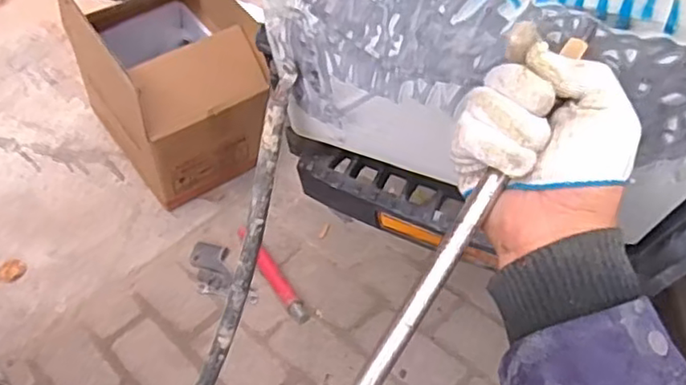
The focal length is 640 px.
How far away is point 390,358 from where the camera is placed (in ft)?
1.219

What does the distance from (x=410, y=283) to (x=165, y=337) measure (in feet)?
1.448

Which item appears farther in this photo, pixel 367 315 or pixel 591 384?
pixel 367 315

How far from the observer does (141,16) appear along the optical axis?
1.307 metres

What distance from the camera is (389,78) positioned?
57.1 centimetres

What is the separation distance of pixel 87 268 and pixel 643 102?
105.9 centimetres

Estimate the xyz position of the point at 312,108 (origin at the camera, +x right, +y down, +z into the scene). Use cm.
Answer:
(-3.2, -8.7, 66.4)

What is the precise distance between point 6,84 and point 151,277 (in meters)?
0.627

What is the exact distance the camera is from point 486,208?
0.400 m

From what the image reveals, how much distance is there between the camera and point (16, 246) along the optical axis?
1.246m

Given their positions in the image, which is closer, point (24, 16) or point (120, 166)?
point (120, 166)

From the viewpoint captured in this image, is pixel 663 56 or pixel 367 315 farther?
pixel 367 315

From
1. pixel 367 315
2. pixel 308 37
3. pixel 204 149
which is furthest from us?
pixel 204 149

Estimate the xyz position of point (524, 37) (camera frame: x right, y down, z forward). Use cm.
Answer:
(11.4, -9.8, 40.3)

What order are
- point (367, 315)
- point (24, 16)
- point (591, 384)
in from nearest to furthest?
point (591, 384) < point (367, 315) < point (24, 16)

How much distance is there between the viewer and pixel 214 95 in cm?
114.5

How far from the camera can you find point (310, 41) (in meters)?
0.591

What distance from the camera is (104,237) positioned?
4.145ft

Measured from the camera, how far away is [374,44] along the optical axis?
55.1 cm

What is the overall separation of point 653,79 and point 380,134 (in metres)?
0.264

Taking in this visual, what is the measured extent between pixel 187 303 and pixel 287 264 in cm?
19.4

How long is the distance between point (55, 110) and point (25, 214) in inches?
10.73

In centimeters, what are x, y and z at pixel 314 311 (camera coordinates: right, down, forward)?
(-4.9, 20.6, 111.0)
